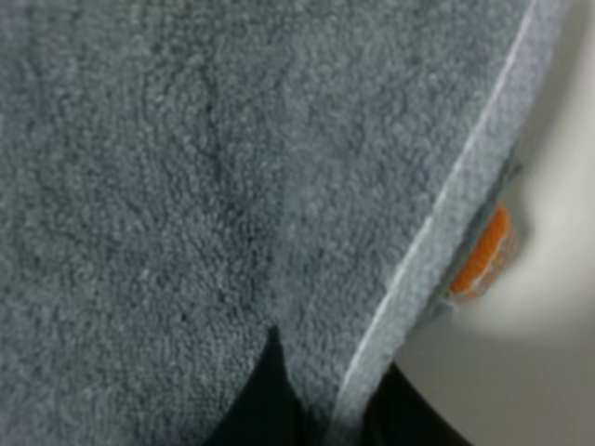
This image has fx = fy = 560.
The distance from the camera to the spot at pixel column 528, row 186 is 11.5 centimetres.
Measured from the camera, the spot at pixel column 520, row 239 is 11.9 centimetres away.
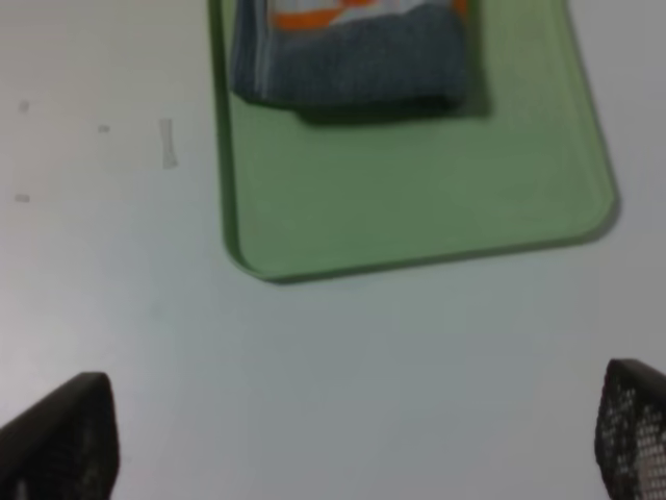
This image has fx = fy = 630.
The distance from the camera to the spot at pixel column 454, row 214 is 44.6 centimetres.
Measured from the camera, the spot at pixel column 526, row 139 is 46.3 centimetres away.
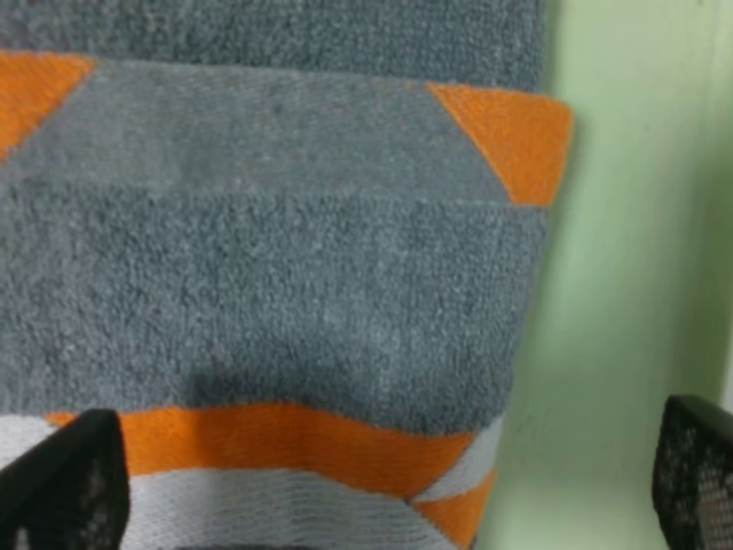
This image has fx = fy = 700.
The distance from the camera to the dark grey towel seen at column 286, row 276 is 14.1 centimetres.
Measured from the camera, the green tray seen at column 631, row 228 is 19.0 centimetres away.
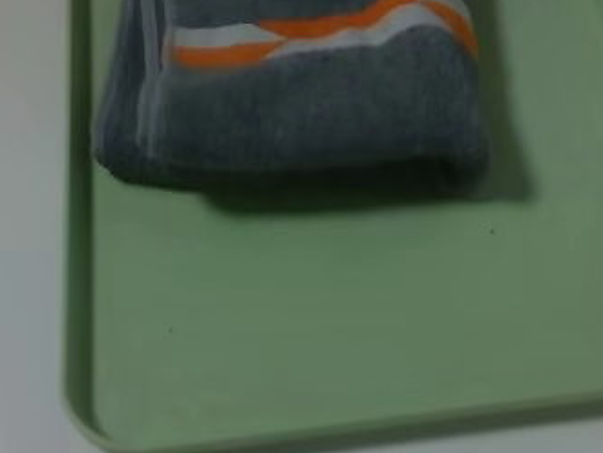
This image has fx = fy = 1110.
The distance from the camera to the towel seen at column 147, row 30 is 50.5 centimetres.
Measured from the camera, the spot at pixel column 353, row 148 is 45.3 centimetres away.
